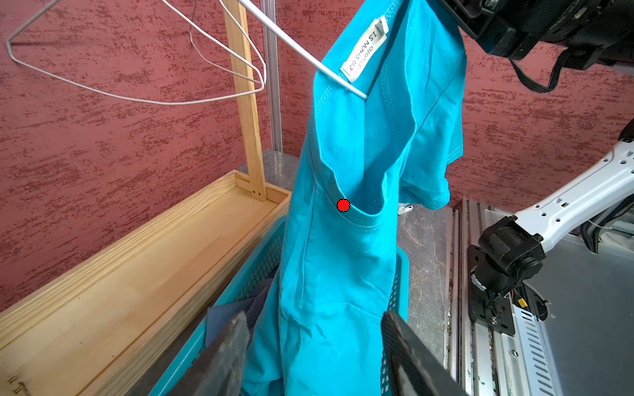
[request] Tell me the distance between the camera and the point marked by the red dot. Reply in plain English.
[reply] The point marked by the red dot sits about 7.3 in away.
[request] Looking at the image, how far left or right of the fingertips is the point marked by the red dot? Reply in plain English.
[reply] Just about 0.9 in to the right.
